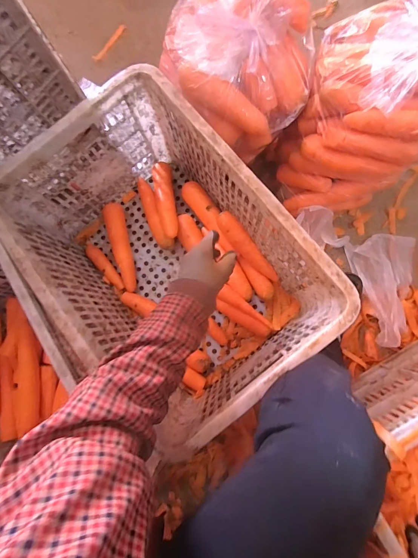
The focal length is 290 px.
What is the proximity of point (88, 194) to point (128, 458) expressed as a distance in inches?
20.73

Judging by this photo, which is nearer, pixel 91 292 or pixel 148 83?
pixel 148 83

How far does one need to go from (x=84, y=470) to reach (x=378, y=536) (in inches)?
14.84

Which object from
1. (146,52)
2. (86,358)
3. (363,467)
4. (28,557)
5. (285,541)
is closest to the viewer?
(28,557)

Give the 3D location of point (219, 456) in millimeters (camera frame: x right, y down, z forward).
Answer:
(24, 391, 643)

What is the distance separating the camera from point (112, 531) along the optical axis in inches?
8.05

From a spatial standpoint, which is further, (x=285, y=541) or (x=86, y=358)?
(x=86, y=358)

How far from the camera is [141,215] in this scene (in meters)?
0.707

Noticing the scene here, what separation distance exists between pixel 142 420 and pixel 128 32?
94.0cm

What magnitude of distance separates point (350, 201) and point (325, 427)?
0.504 meters

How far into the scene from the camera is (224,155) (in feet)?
1.455

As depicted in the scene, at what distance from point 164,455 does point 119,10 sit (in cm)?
105.9

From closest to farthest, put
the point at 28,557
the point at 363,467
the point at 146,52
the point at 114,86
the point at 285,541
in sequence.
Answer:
the point at 28,557 → the point at 363,467 → the point at 285,541 → the point at 114,86 → the point at 146,52

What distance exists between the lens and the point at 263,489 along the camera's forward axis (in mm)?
266

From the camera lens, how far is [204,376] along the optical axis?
2.124 feet

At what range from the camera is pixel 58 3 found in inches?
32.28

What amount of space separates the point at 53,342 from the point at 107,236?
33.3 centimetres

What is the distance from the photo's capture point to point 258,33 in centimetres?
44.1

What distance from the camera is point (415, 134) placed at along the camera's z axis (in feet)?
1.392

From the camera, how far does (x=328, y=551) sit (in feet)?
0.847

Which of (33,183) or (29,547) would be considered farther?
(33,183)

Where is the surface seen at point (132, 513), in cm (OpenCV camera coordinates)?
(-6.0, 18.5, 23.0)

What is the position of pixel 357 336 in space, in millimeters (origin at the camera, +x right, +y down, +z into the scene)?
(330, 129, 649)
